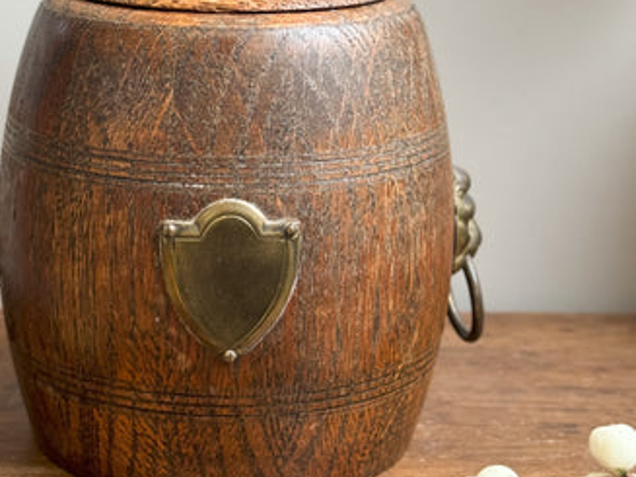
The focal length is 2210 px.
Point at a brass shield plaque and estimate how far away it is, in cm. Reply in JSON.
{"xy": [230, 273], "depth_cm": 62.8}
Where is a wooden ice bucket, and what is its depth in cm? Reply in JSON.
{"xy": [226, 211], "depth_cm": 62.6}
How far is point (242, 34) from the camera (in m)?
0.634
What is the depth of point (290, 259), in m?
0.630
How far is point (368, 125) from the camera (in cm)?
64.4
